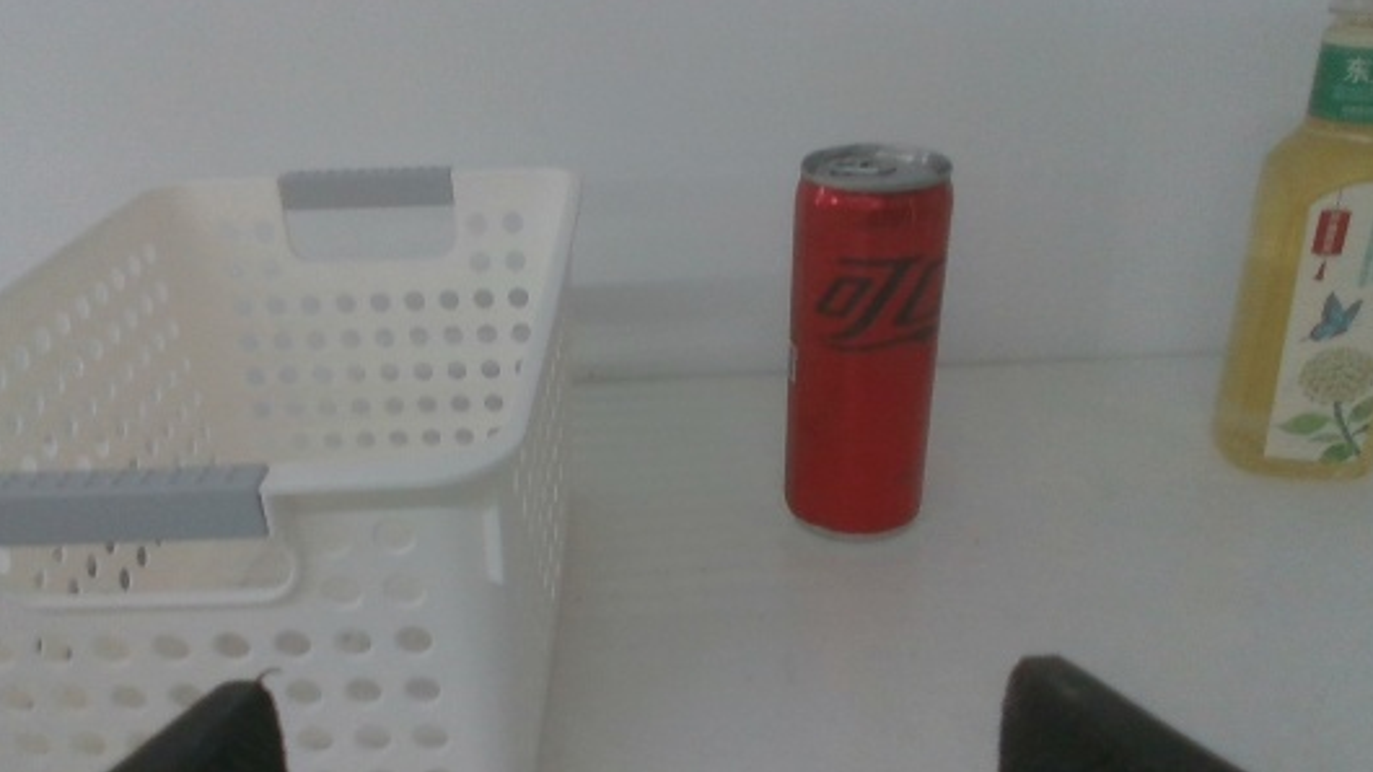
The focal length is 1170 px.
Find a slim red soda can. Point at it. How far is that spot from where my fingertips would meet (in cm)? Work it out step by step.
Where the fingertips would meet: at (644, 758), depth: about 11.9 cm
Slim red soda can: at (871, 343), depth: about 43.1 cm
Ahead = object depth - fingertip depth = 43.1 - 11.9 = 31.2 cm
Right of the fingertips: about 9.4 cm
Down from the fingertips: about -7.1 cm
Straight-line distance = sqrt(ahead^2 + right^2 + down^2) = sqrt(31.2^2 + 9.4^2 + (-7.1)^2) = 33.3 cm
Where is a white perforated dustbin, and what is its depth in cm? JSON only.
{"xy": [400, 506], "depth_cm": 24.9}
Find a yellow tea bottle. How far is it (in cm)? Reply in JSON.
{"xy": [1332, 247], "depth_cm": 45.2}
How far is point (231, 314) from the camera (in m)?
0.49
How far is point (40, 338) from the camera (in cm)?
37.5
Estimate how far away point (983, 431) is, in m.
0.56
